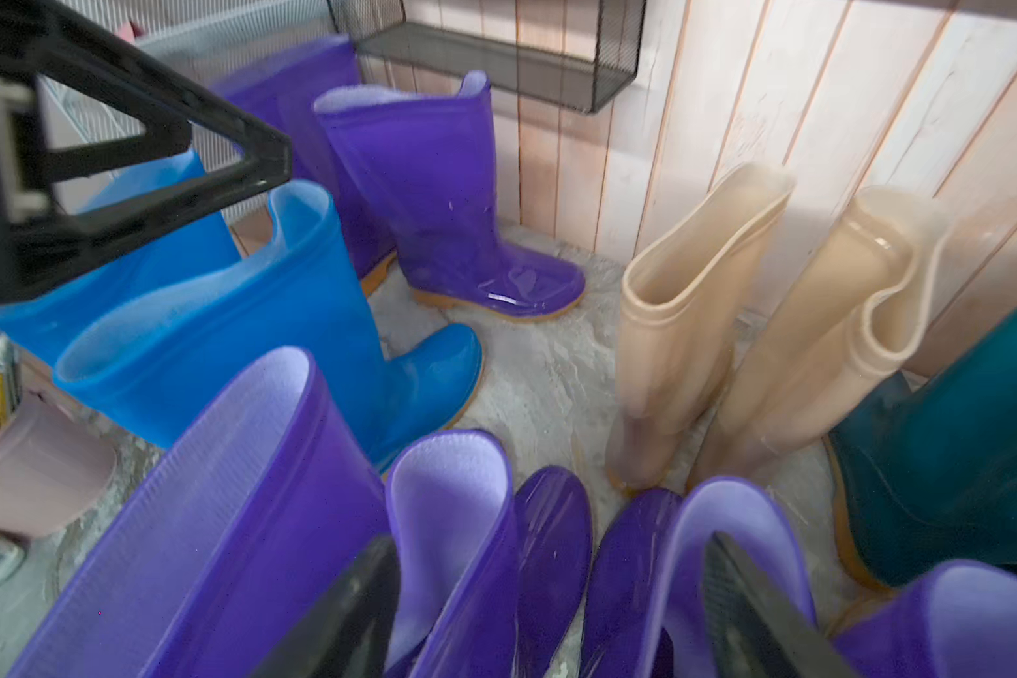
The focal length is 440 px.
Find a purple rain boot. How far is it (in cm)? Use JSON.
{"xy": [415, 145], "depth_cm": 41.6}
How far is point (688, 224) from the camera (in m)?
0.272
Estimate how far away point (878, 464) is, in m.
0.387
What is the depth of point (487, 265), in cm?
54.8
